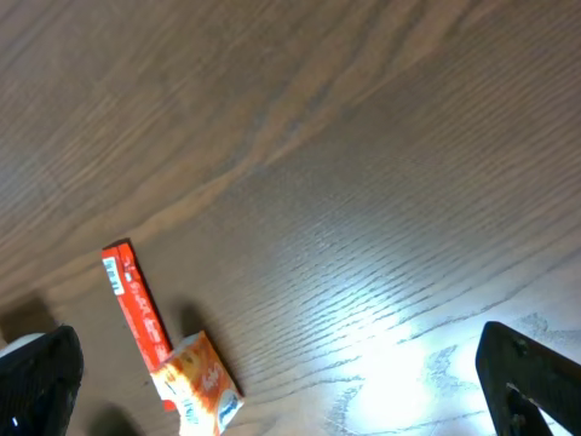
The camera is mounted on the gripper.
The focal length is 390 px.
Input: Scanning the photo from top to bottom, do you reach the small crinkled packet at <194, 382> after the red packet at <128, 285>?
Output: Yes.
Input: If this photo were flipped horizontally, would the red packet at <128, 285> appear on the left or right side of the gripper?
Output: Right.
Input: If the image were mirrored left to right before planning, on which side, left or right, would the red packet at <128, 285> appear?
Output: Right.
